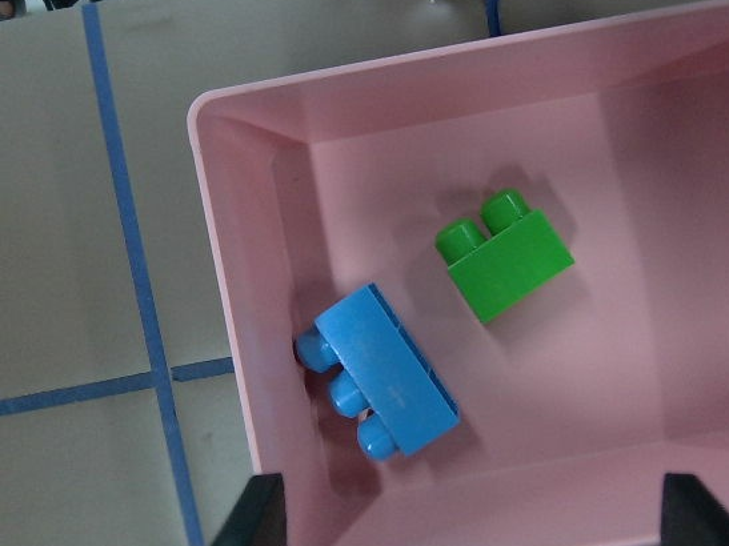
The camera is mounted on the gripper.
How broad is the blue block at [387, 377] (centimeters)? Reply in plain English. The blue block at [387, 377] has a width of 6.0 centimeters.
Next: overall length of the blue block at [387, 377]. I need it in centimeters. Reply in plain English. Along its longest axis, the blue block at [387, 377] measures 9.7 centimeters.
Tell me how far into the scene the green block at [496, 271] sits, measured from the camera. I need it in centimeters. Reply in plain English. From the lens, the green block at [496, 271] is about 36.0 centimeters away.
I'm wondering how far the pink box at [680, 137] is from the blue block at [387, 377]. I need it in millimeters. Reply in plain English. A straight line from the blue block at [387, 377] to the pink box at [680, 137] would be 237 millimeters long.
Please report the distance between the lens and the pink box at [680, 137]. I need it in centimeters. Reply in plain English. In camera coordinates, the pink box at [680, 137] has a depth of 39.2 centimeters.
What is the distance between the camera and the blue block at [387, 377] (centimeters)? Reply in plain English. The range from the camera to the blue block at [387, 377] is 36.4 centimeters.
